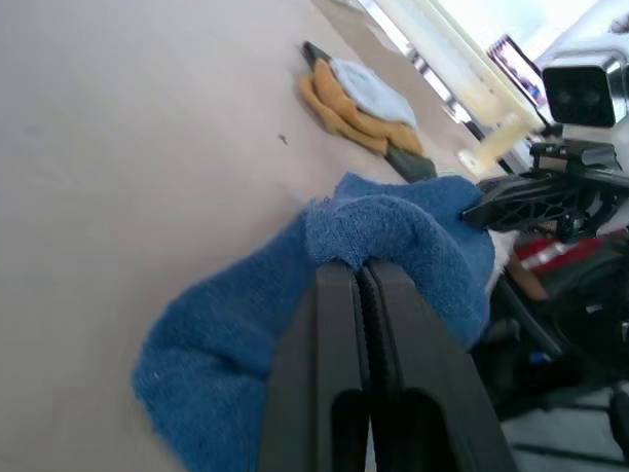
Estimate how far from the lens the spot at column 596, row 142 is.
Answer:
23.9cm
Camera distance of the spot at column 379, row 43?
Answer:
65.5cm
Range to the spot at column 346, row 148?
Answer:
33.0cm
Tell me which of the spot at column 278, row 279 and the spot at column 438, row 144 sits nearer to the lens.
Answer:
the spot at column 278, row 279
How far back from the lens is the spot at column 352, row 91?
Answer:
35.4cm
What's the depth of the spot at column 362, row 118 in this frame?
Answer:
35.0cm
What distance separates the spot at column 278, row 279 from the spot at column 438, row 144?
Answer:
44.8cm
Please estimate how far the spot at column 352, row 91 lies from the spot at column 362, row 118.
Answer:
2.7cm
